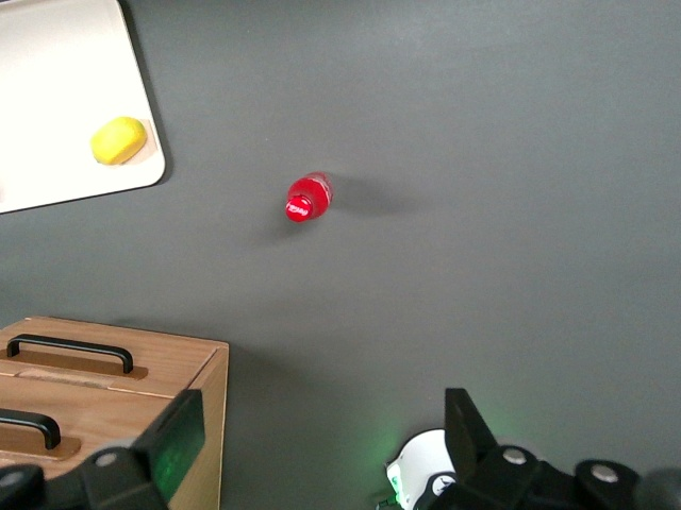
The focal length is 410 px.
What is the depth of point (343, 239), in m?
0.621
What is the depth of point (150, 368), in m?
0.567
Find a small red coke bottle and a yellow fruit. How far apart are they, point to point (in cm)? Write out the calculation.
Small red coke bottle: at (309, 197), depth ~ 47.0 cm
Yellow fruit: at (119, 141), depth ~ 54.8 cm
Offset across the image ~ 27.6 cm
Depth offset = 54.8 - 47.0 = 7.8 cm
Straight-line distance = sqrt(offset across the image**2 + depth offset**2) = sqrt(27.6**2 + 7.8**2) = 28.7 cm
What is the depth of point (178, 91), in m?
0.568
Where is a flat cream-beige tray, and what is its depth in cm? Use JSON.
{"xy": [63, 128], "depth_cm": 58.1}
